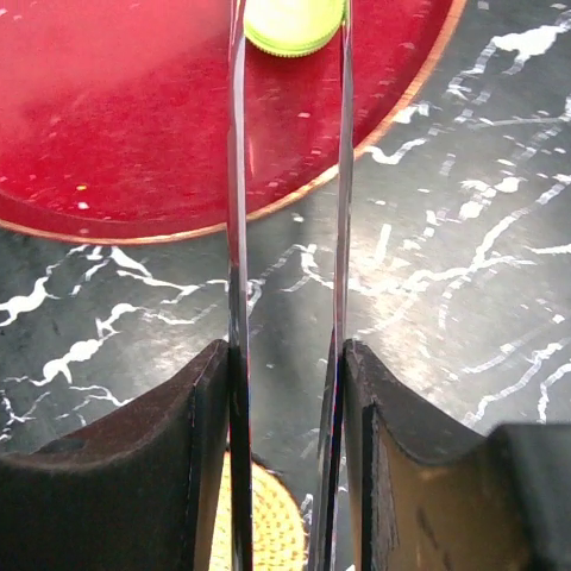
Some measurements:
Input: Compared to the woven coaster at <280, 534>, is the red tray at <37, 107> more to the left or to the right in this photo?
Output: left
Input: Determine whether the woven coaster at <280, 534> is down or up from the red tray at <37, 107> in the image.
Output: down
